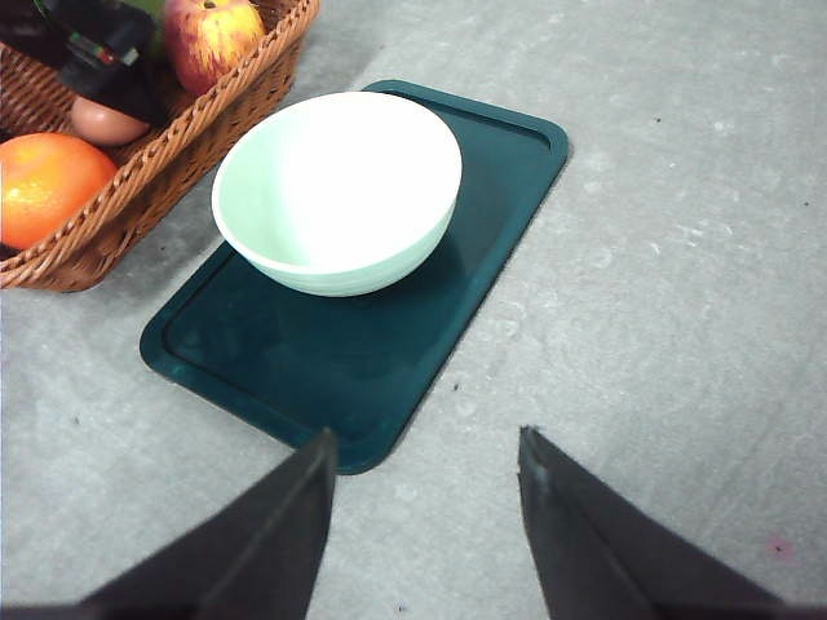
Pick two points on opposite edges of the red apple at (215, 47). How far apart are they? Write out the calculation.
True size ≈ 5.8 cm
Opposite edges: (166, 47), (253, 47)
Apparent size = 253 - 166 = 87 px
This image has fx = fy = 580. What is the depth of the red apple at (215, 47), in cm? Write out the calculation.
Distance = focal length * true size / apparent size = 580 * 5.8 / 87 = 38.7 cm
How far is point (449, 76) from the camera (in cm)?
44.9
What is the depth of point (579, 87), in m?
0.427
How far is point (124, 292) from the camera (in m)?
0.364
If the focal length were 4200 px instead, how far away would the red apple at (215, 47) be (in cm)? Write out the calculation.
Distance = focal length * true size / apparent size = 4200 * 5.8 / 87 = 280.0 cm
